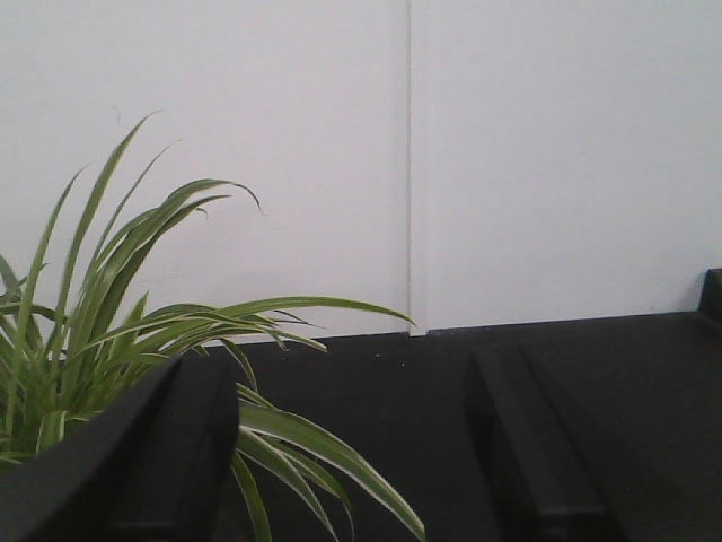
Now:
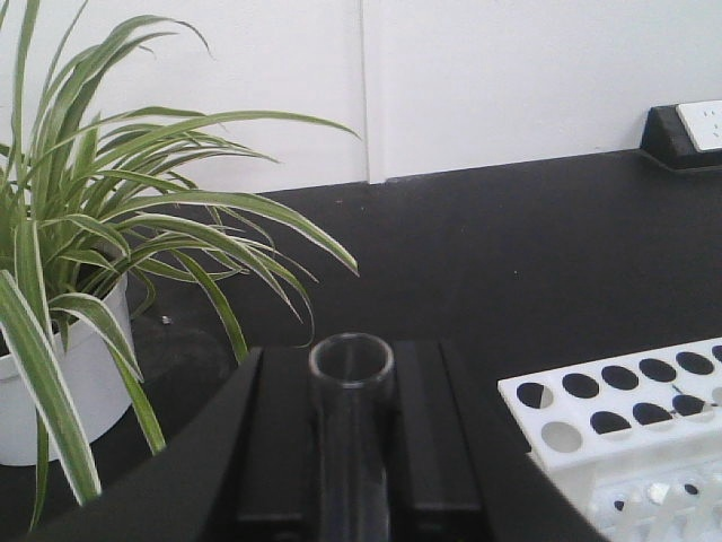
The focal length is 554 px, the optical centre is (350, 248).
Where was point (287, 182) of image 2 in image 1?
[324, 330]
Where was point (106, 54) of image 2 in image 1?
[161, 219]
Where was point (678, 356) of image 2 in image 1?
out of view
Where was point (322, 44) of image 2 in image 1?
[368, 199]
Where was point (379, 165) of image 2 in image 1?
[421, 317]
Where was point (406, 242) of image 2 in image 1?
[452, 410]
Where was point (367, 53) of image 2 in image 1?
[413, 209]
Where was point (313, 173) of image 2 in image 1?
[352, 322]
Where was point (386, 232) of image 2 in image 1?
[429, 395]
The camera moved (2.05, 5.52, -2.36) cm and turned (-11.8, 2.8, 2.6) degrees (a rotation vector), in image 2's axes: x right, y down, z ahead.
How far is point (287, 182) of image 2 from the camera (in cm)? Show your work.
Match in image 1: (324, 330)
Lens distortion: small
Without the rotation = (324, 330) rotated by (11.8, -2.8, -2.6) degrees = (298, 217)
Disparity in y = 217 - 182 = 35 px
Pixels from centre = 217 - 248 = -31 px
Depth = (focal length · move down - pixels from centre · move ahead) / disparity = (554 · 5.52 - (-31) · (-2.36)) / 35 = (3058.08 - 73.16) / 35 = 2984.92 / 35 = 85.3 cm
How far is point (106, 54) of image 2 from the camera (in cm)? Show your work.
Match in image 1: (161, 219)
Lens distortion: small
Without the rotation = (161, 219) rotated by (11.8, -2.8, -2.6) degrees = (120, 110)
Disparity in y = 110 - 54 = 56 px
Pixels from centre = 110 - 248 = -138 px
Depth = (focal length · move down - pixels from centre · move ahead) / disparity = (554 · 5.52 - (-138) · (-2.36)) / 56 = (3058.08 - 325.68) / 56 = 2732.4 / 56 = 48.8 cm
